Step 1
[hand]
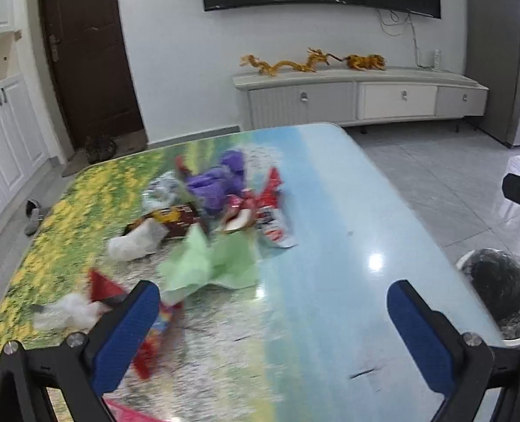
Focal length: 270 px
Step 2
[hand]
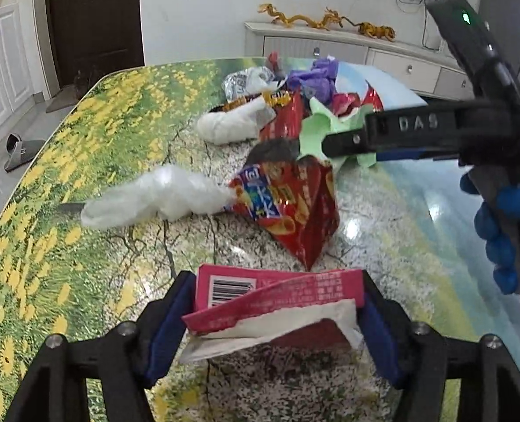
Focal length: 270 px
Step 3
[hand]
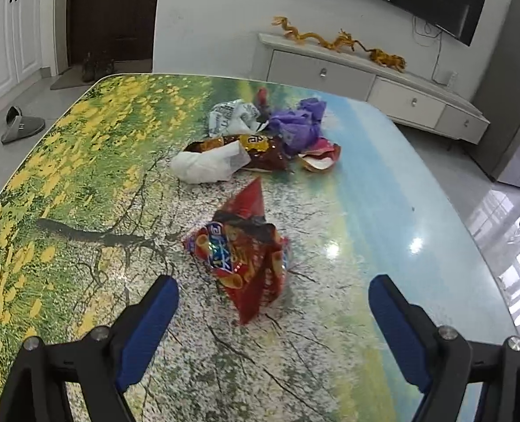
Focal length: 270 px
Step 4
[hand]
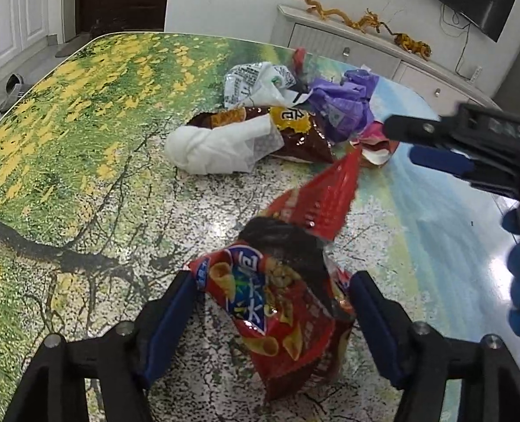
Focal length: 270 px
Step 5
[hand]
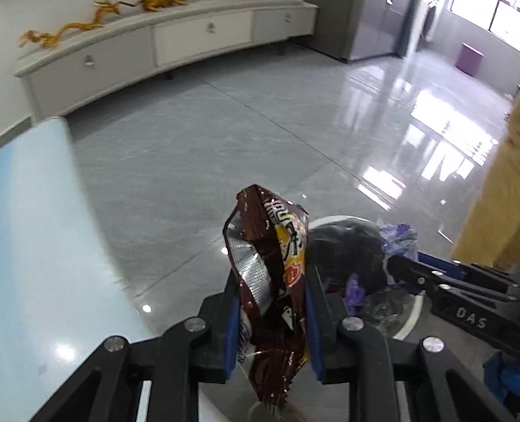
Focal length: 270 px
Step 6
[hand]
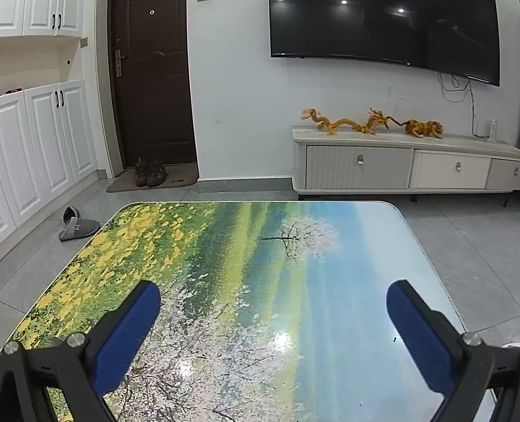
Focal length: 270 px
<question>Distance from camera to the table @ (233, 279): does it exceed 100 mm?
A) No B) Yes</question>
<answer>B</answer>
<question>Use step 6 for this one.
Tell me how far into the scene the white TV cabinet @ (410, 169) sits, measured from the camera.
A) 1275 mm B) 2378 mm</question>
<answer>A</answer>
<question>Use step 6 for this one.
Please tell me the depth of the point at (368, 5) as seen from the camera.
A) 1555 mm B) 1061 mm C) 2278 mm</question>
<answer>B</answer>
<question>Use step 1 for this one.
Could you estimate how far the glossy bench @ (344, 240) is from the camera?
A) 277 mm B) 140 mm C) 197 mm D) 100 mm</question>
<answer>A</answer>
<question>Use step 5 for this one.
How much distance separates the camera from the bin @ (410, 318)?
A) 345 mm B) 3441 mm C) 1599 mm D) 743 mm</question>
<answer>A</answer>
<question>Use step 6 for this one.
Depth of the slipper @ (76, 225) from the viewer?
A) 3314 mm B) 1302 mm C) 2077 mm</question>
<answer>B</answer>
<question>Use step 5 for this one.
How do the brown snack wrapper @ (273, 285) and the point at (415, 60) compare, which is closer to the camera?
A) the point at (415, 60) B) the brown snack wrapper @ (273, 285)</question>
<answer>B</answer>
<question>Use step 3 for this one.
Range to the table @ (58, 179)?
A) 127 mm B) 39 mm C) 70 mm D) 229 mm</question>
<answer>D</answer>
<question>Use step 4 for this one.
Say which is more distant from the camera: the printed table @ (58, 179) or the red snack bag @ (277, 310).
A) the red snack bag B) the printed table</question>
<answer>B</answer>
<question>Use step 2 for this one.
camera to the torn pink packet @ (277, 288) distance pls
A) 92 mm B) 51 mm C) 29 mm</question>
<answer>A</answer>
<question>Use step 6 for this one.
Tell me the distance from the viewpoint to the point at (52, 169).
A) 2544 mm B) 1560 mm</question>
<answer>B</answer>
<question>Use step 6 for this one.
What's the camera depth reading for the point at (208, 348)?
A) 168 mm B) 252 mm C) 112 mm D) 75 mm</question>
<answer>B</answer>
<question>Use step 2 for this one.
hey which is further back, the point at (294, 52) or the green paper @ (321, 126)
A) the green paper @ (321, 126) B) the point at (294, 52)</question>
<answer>B</answer>
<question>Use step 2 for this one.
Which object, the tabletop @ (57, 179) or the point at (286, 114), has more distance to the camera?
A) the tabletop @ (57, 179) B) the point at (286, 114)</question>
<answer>A</answer>
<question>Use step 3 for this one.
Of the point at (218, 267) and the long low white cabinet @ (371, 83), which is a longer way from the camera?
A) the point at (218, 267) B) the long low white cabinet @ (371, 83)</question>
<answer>B</answer>
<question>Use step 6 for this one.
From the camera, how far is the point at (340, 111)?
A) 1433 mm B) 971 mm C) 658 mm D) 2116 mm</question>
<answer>A</answer>
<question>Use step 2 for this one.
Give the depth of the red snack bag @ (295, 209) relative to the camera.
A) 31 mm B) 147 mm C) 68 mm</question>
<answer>B</answer>
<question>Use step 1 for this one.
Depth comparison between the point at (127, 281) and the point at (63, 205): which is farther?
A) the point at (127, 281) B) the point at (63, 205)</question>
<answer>B</answer>
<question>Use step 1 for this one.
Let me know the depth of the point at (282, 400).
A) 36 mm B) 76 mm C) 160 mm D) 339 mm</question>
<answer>C</answer>
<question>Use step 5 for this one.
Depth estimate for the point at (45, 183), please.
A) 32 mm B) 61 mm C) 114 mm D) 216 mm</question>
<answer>D</answer>
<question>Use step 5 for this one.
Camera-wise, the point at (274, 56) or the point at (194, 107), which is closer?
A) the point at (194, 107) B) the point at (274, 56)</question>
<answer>A</answer>
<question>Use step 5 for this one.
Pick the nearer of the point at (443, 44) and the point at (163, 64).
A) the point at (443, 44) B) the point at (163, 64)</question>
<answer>B</answer>
